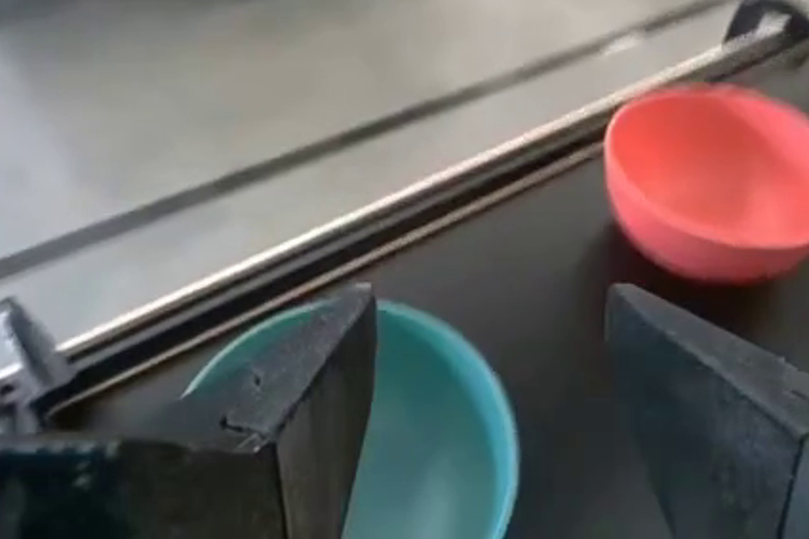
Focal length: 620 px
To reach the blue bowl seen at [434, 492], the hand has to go left.
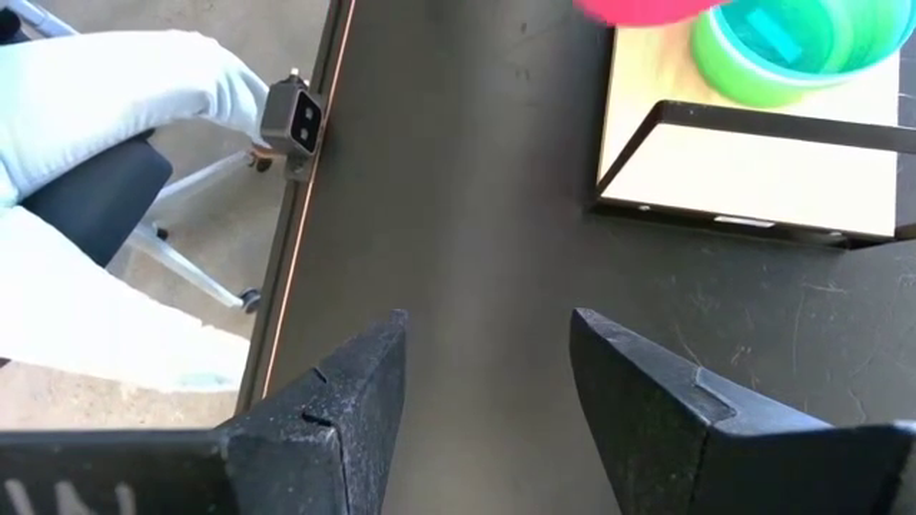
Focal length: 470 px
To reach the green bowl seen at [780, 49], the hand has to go right.
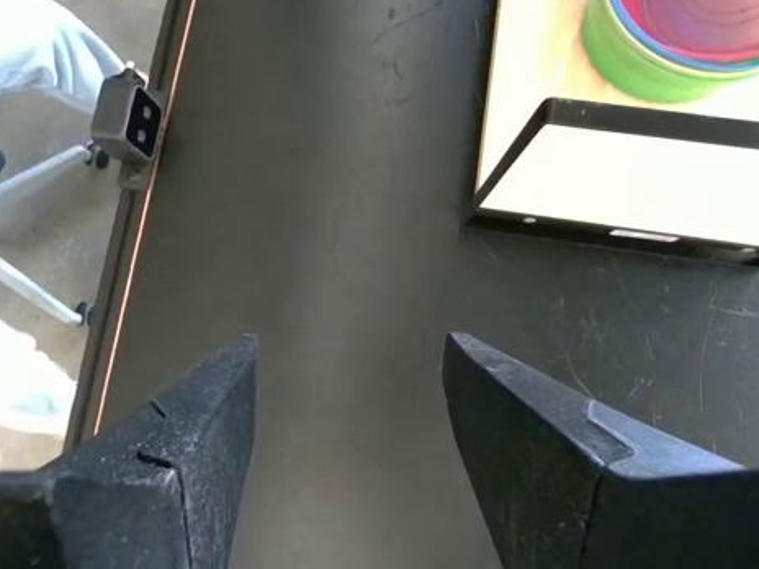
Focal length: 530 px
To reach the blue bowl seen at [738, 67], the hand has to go right.
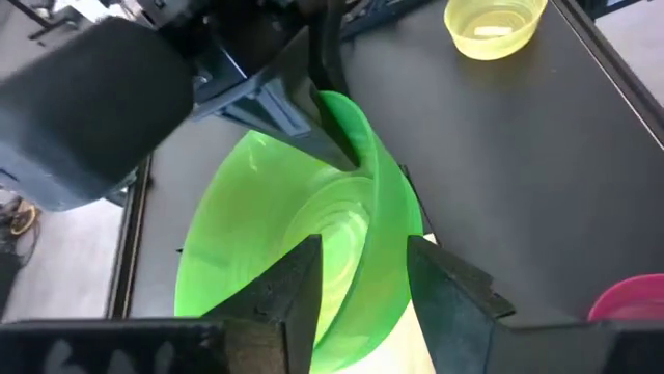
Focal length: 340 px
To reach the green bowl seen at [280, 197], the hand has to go left.
